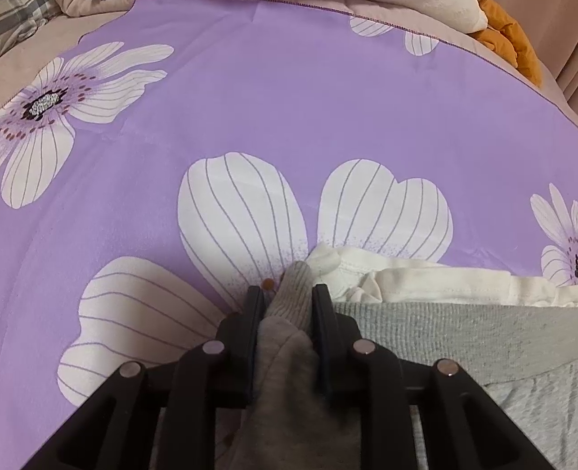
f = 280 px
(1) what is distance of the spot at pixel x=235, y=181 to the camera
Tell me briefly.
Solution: Estimated at 6in.
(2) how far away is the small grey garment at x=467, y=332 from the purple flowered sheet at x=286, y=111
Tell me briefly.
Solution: Around 7in, point to point.
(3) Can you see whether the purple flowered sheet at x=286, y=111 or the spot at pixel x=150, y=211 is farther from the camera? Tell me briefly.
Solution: It would be the purple flowered sheet at x=286, y=111.
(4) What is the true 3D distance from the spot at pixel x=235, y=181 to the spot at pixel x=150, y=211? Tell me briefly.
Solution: Straight line: 2in.
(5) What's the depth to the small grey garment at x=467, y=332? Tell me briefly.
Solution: Maybe 5in.
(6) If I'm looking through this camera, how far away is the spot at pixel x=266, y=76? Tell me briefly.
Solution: 8in.
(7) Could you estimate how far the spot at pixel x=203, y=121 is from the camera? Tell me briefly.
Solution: Looks like 7in.
